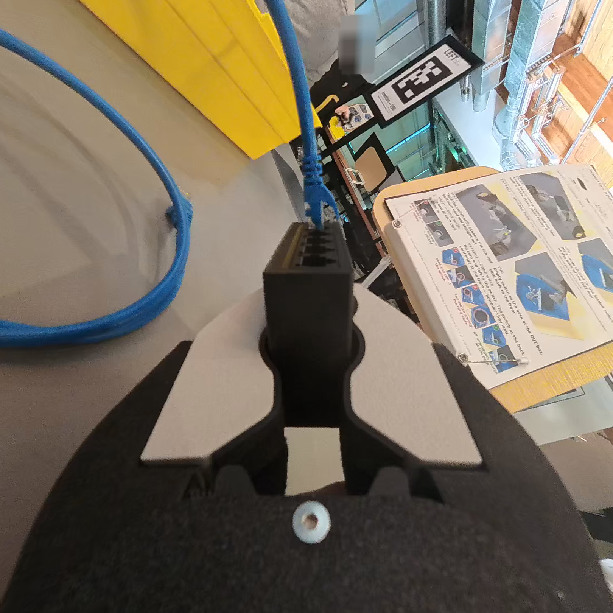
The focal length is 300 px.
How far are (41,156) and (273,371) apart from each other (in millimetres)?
157

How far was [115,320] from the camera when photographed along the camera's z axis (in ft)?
0.424

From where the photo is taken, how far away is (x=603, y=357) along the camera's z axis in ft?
1.233

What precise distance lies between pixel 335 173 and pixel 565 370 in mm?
2744

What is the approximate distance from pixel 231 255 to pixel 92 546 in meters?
0.229

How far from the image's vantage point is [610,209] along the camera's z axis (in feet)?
1.641

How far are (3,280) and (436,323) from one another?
37.3cm

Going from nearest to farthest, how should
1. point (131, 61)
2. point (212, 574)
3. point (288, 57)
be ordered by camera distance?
point (212, 574), point (288, 57), point (131, 61)

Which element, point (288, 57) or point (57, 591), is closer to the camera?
point (57, 591)

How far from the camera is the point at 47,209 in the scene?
5.38 inches

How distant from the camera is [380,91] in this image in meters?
1.058

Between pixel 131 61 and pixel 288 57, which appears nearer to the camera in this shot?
pixel 288 57

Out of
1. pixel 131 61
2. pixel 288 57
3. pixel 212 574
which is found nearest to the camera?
pixel 212 574

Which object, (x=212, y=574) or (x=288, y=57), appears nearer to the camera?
(x=212, y=574)

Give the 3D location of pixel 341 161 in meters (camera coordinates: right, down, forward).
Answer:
(0.321, -1.304, 2.747)

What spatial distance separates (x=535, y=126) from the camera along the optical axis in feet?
13.225

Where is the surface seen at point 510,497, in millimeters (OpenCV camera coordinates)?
(38, 35, 55)

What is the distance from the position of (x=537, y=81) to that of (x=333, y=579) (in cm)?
511.5

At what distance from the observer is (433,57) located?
97.9 centimetres

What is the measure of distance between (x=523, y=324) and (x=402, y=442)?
411mm

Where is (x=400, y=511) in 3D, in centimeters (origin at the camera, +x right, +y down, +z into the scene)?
(1.6, 3.4, 5.0)

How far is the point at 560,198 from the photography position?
18.63 inches

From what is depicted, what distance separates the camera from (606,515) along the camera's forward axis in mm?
4731
